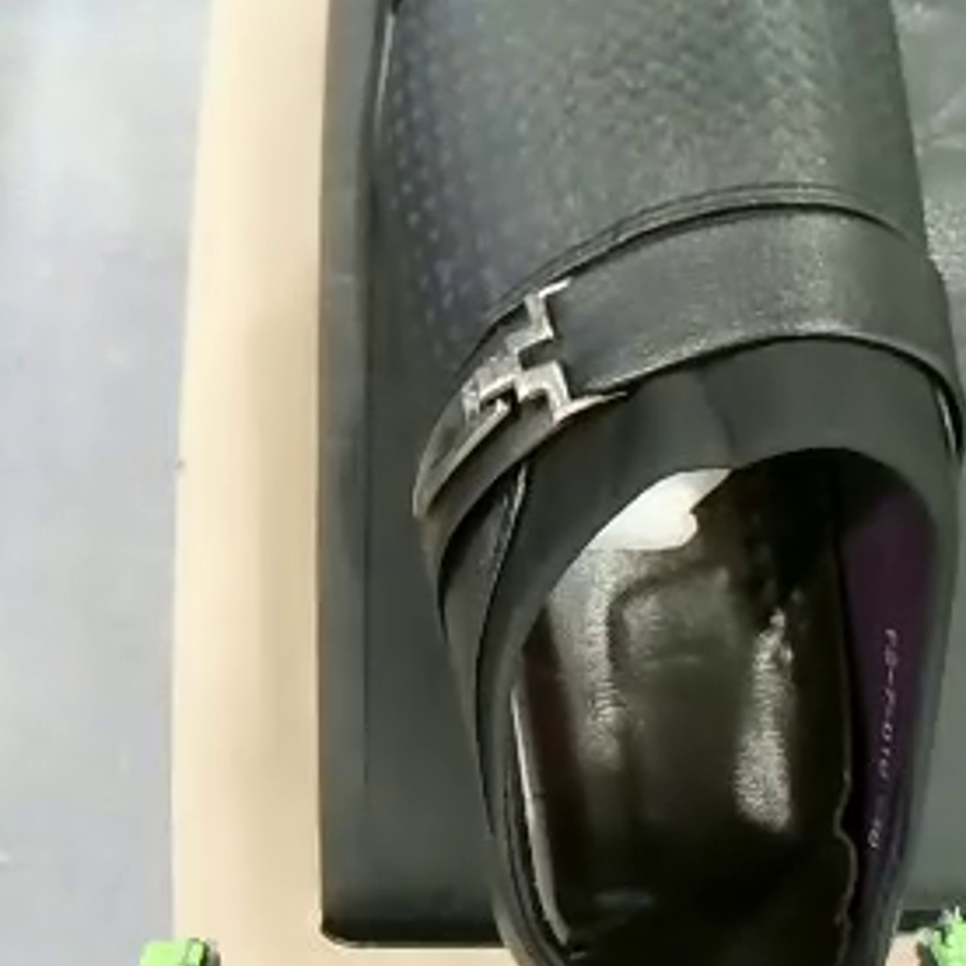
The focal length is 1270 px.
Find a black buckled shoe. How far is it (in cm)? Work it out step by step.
Position in the image: (652, 250)
Endpoints: (417, 475), (954, 376)
Span in pixels = √((954 − 417)² + (475 − 376)²) = 546 px
Real span ≈ 8.1 cm
Distance from the camera = focal length × real span / span in pixels = 1270 × 8.1 / 546 = 18.8 cm
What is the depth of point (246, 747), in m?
0.333
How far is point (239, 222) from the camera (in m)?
0.331
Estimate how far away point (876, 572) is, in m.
0.191
